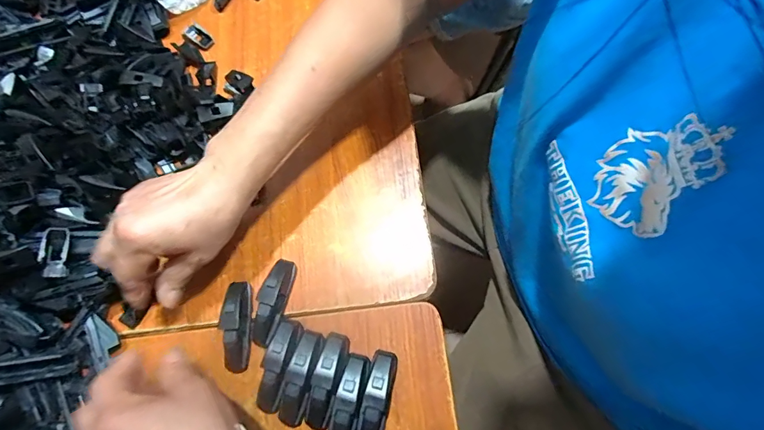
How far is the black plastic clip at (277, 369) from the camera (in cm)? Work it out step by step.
Edges: (291, 320), (262, 410)
Physical size ~ 8.0 cm
Size in pixels = sqrt((291 - 262)**2 + (410 - 320)**2) = 95 px
Focal length ~ 400 px
Distance from the camera = focal length * physical size / size in pixels = 400 * 8.0 / 95 = 33.7 cm
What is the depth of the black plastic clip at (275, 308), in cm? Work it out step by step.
Edges: (285, 260), (257, 345)
Physical size ~ 7.9 cm
Size in pixels = sqrt((285 - 257)**2 + (345 - 260)**2) = 89 px
Distance from the camera = focal length * physical size / size in pixels = 400 * 7.9 / 89 = 35.5 cm
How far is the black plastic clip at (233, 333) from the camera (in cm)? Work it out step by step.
Edges: (237, 282), (232, 372)
Physical size ~ 8.0 cm
Size in pixels = sqrt((237 - 232)**2 + (372 - 282)**2) = 90 px
Distance from the camera = focal length * physical size / size in pixels = 400 * 8.0 / 90 = 35.6 cm
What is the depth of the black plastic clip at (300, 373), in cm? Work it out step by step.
Edges: (311, 330), (285, 424)
Physical size ~ 8.1 cm
Size in pixels = sqrt((311 - 285)**2 + (424 - 330)**2) = 98 px
Distance from the camera = focal length * physical size / size in pixels = 400 * 8.1 / 98 = 33.1 cm
